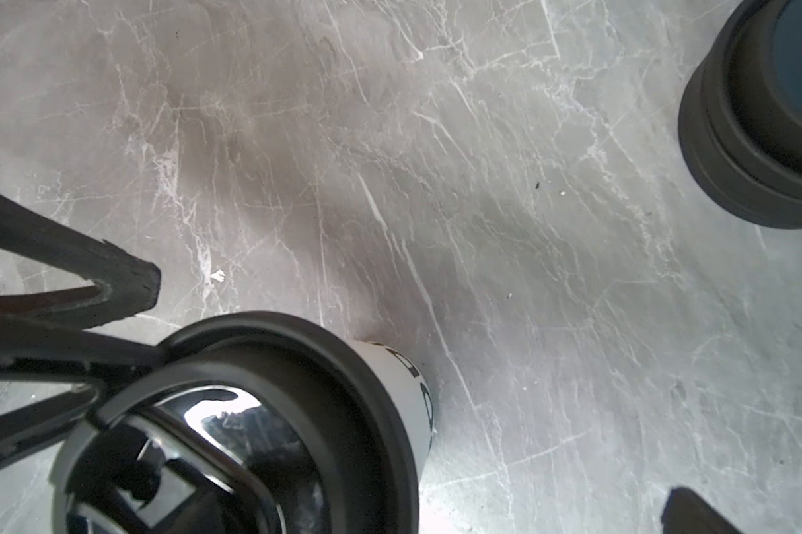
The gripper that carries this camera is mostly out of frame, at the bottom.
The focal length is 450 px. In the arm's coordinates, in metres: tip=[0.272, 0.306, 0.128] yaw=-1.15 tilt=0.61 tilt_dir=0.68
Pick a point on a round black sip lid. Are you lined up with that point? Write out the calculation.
Round black sip lid: at (261, 420)
Where the gripper would land, going straight down: (481, 403)
Offset right in the image ≈ -0.041 m
Offset up in the image ≈ 0.017 m, ignoring height (the point only appears below the landing spot because of the viewpoint)
Image right, in the arm's axes = (cos(yaw), sin(yaw)) = (cos(-1.15), sin(-1.15)) = (0.408, -0.913)
Image up, in the arm's axes = (-sin(yaw), cos(yaw)) = (0.913, 0.408)
Move = offset right × image right + offset up × image up = -0.041 × (0.408, -0.913) + 0.017 × (0.913, 0.408) = (-0.001, 0.044) m
Goal = tip + move = (0.272, 0.306) + (-0.001, 0.044) = (0.271, 0.350) m
Distance to move = √((-0.001)² + 0.044²) = 0.044 m
Lined up (within 0.02 m)? 0.044 ≥ 0.02, so no
